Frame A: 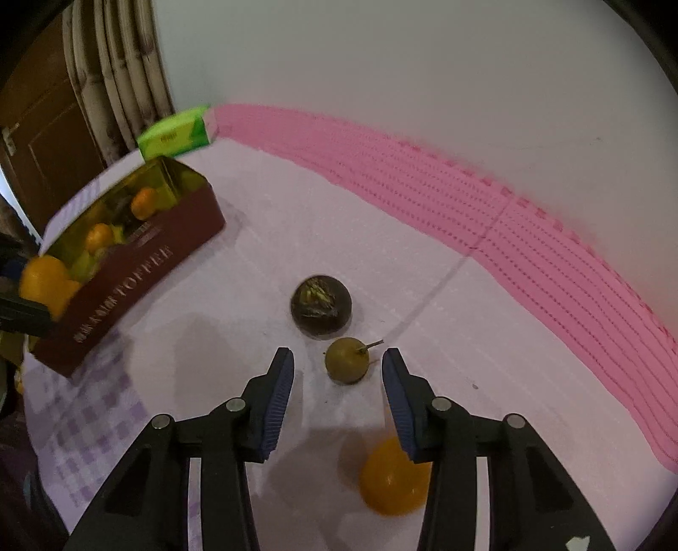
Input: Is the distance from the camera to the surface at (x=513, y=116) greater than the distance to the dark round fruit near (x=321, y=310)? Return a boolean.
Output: True
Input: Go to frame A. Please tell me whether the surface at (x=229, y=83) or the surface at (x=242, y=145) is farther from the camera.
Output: The surface at (x=229, y=83)
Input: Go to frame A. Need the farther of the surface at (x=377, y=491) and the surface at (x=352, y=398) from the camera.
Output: The surface at (x=352, y=398)
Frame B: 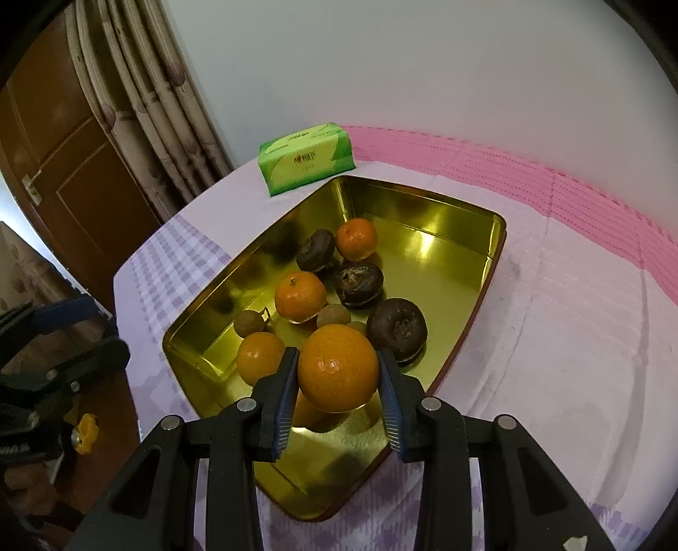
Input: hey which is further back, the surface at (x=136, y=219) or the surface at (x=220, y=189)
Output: The surface at (x=136, y=219)
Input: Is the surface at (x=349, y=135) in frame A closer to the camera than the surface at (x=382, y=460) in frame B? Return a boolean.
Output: False
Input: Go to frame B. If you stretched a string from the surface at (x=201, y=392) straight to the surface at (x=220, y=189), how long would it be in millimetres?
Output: 414 mm
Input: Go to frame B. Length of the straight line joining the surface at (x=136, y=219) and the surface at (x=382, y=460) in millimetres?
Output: 1295 mm
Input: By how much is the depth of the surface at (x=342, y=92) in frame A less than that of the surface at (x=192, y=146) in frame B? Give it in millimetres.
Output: 579 mm
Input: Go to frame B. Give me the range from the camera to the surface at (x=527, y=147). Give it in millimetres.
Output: 278 mm
